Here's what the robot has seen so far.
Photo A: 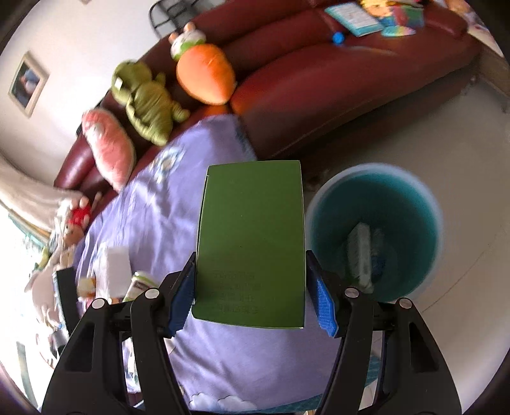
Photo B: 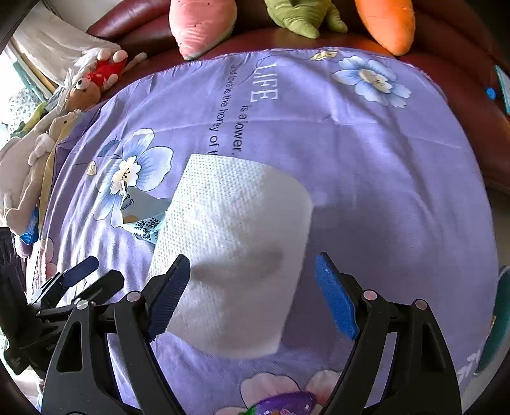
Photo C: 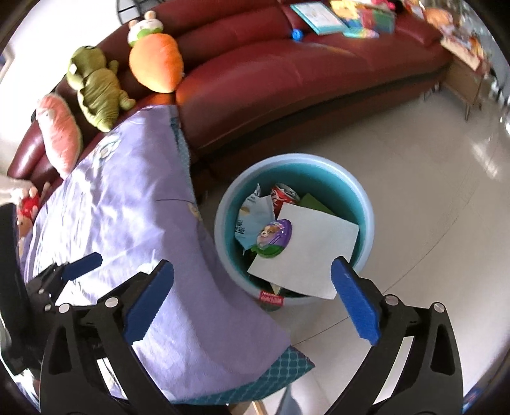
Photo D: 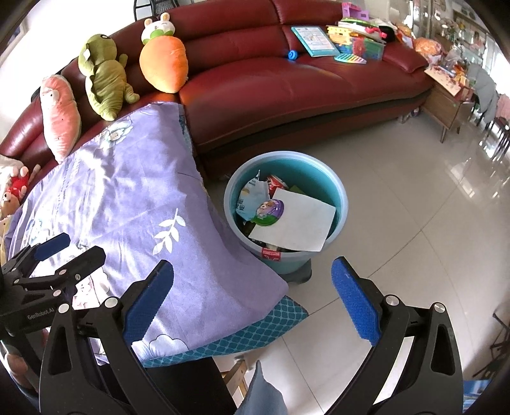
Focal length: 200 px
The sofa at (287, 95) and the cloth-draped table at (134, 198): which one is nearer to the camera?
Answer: cloth-draped table
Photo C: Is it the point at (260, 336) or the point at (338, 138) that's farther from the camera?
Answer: point at (338, 138)
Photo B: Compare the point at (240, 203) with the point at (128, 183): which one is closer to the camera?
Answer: point at (240, 203)
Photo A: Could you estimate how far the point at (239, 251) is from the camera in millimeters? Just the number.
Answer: 104
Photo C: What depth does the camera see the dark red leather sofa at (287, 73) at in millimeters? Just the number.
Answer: 493
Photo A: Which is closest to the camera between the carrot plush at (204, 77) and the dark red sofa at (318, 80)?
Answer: dark red sofa
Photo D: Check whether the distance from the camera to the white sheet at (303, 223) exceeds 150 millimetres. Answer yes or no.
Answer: Yes.
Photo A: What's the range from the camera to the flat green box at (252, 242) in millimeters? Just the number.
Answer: 104
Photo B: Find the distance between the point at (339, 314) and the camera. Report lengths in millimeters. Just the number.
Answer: 72
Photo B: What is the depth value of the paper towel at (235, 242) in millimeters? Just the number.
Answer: 119
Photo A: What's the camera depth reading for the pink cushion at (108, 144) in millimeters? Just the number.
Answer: 820
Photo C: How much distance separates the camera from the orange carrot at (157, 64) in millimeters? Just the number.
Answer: 603
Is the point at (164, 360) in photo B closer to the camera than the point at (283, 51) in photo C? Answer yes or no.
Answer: Yes.
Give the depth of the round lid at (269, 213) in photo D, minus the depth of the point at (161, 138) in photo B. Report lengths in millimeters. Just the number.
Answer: 99
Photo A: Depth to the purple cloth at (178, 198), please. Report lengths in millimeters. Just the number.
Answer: 395
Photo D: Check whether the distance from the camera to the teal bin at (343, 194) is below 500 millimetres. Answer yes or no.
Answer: Yes.
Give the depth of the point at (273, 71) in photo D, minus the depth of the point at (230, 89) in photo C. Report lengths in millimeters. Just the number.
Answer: 179
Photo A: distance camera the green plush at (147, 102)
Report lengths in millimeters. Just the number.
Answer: 708
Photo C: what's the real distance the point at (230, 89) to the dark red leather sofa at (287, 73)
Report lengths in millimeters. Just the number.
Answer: 180
